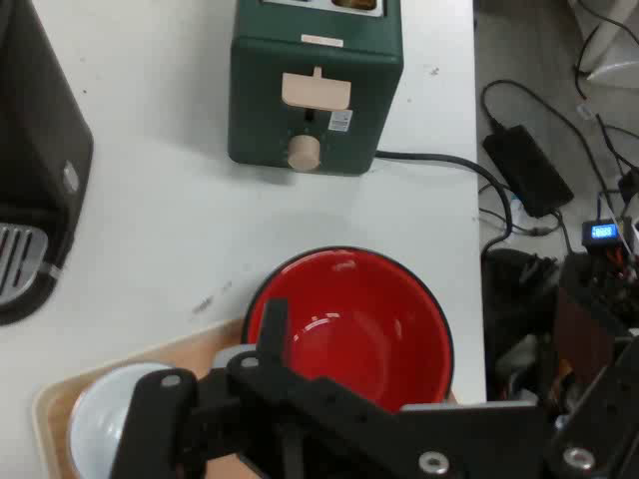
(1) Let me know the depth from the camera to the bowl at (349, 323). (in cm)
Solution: about 50.5cm
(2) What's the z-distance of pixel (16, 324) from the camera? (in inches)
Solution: about 18.5in
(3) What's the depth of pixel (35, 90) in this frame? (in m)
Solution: about 0.410m
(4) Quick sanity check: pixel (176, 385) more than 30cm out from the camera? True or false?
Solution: false
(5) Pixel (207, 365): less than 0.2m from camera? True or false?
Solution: false
